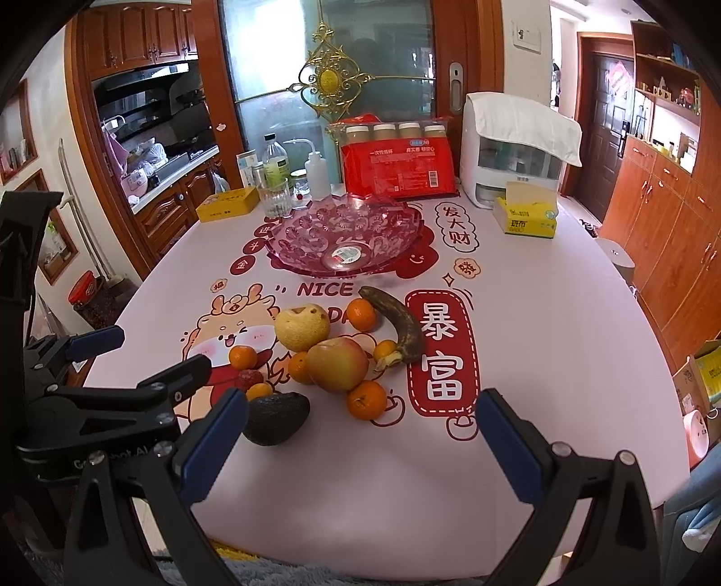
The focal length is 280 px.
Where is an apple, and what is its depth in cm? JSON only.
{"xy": [336, 363], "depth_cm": 27.7}
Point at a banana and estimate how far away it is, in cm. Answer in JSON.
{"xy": [409, 349], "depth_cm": 31.7}
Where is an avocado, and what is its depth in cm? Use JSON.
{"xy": [276, 416], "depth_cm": 25.8}
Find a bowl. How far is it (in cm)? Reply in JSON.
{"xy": [349, 235], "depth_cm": 55.5}
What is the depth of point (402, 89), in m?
0.58
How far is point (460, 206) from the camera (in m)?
0.63
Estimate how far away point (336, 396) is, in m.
0.32
